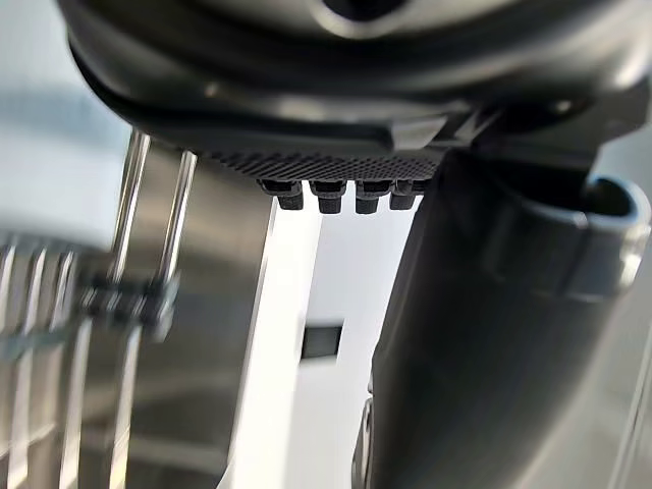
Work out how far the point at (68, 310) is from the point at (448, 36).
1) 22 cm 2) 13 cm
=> 1
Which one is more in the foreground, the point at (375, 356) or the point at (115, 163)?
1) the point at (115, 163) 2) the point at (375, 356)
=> 2
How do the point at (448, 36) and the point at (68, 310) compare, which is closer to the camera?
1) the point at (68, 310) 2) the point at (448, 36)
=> 2
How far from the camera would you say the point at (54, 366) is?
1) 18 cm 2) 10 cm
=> 1
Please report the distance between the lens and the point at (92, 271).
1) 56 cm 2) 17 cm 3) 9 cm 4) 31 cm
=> 2
